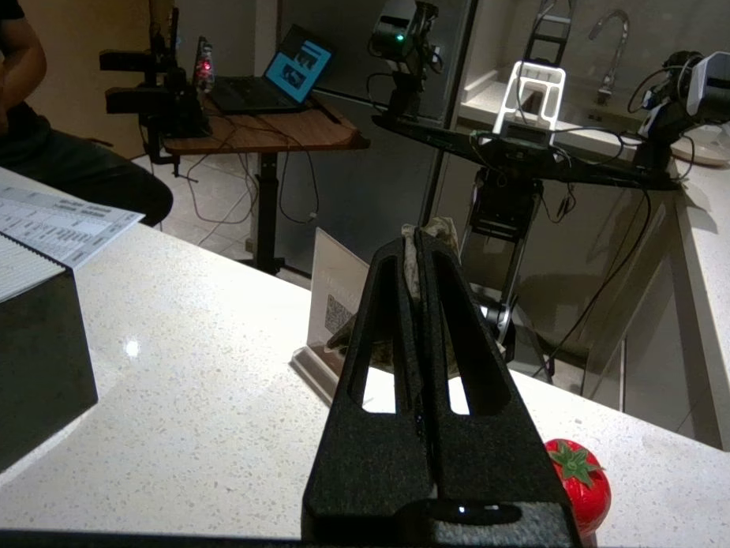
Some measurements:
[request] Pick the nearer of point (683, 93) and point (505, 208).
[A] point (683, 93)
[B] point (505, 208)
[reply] [A]
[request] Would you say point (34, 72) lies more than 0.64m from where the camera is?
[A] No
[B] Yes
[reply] [B]
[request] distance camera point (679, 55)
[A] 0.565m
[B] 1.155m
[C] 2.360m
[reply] [B]
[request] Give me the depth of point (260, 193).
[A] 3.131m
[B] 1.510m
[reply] [B]
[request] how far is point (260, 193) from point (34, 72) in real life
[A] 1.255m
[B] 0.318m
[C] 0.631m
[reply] [C]
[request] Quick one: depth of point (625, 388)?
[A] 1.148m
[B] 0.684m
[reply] [A]
